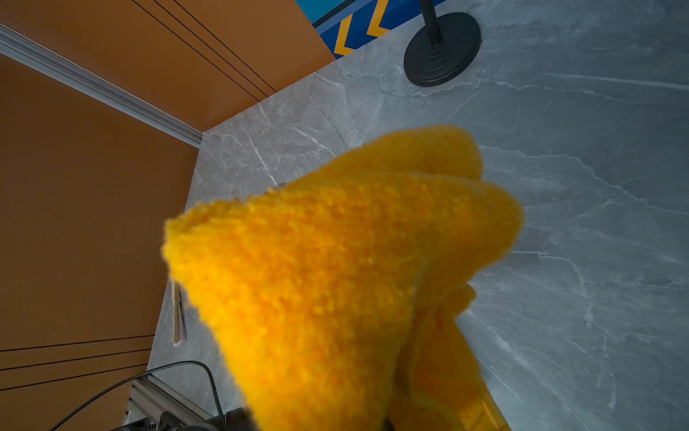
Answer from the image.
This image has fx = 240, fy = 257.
- Which of these is closer to the viewer: the surface at (364, 26) or the surface at (65, 410)?
- The surface at (364, 26).
- Which of these is closer to the viewer: the surface at (164, 213) or the surface at (524, 245)?
- The surface at (524, 245).
- Which of these is closer to the viewer: the surface at (68, 273) or the surface at (604, 415)?
- The surface at (604, 415).
- If I'm looking through this camera, how far away is the surface at (114, 260)? Report lengths in inches.
- 26.7 inches.
- What's the straight distance from the surface at (364, 26) over to the surface at (65, 410)? Report lengths in inches.
- 42.7 inches.
- Distance between the surface at (524, 245) and the surface at (604, 415) please
Report lengths in inches.
- 5.7 inches.
